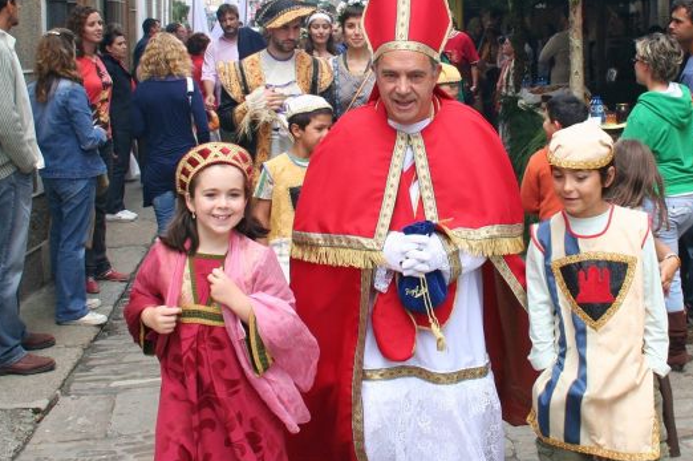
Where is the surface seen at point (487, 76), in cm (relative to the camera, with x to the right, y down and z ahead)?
(191, -208, 1569)

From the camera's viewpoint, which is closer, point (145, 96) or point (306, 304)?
point (306, 304)

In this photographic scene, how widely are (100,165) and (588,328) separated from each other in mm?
4212

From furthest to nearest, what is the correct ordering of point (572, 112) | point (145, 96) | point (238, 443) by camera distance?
point (145, 96)
point (572, 112)
point (238, 443)

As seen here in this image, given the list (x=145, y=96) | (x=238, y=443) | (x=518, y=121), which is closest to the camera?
(x=238, y=443)

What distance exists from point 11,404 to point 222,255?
7.98 ft

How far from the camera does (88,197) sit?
7.05m

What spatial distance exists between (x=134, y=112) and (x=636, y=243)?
187 inches

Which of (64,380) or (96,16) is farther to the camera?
(96,16)

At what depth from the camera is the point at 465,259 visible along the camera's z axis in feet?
12.7

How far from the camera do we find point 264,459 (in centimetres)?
358

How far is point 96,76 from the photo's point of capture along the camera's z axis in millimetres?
8102

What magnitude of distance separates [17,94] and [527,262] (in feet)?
10.7

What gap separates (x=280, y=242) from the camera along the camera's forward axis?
4.99 m

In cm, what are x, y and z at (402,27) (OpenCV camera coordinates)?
(19, -67, 384)

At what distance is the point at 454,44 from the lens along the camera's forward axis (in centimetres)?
1390

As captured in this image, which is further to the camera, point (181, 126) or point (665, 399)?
point (181, 126)

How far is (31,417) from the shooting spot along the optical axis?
547cm

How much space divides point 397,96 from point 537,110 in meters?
6.12

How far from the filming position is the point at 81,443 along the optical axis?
17.0ft

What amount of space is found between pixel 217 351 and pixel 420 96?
1068 mm

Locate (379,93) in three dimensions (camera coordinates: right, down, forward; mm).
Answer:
(113, -476, 4054)

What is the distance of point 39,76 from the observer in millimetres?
6912
